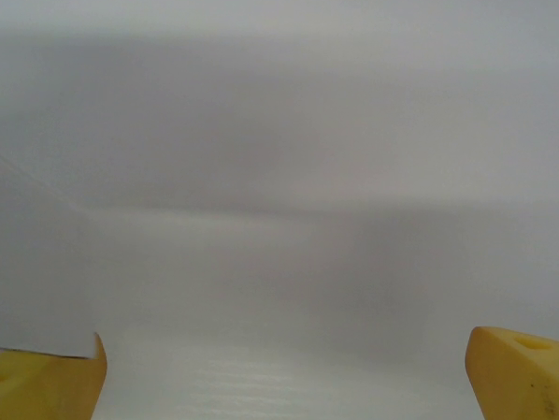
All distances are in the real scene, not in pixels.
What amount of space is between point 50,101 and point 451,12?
30.8 cm

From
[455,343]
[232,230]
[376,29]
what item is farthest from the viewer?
[376,29]

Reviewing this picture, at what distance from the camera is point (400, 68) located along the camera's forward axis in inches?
9.89

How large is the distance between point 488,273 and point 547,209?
0.174ft

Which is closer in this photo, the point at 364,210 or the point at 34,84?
the point at 364,210

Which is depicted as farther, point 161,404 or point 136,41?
point 136,41

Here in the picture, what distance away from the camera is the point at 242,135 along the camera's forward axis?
24.4cm

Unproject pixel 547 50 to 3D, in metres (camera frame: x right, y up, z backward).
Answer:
(0.181, 0.108, -0.244)

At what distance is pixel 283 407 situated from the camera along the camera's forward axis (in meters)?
0.18

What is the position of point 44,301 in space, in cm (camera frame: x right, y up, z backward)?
(-13.8, -5.4, -21.2)

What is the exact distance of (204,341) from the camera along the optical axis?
7.64 inches

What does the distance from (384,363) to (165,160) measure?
0.587 feet

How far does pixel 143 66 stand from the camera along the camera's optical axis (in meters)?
0.28

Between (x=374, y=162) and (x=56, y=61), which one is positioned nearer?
(x=374, y=162)

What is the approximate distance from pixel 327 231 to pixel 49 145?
0.21 m

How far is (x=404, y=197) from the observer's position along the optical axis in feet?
0.70

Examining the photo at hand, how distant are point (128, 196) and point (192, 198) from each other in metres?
0.04

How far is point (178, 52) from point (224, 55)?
3.8 cm

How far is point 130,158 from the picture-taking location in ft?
0.81

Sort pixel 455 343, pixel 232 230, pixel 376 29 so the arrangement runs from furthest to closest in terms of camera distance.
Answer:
pixel 376 29, pixel 232 230, pixel 455 343

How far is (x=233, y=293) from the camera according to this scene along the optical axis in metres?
0.20

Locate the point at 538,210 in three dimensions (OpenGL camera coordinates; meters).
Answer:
(0.145, 0.000, -0.202)

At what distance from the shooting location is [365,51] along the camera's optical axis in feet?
0.85
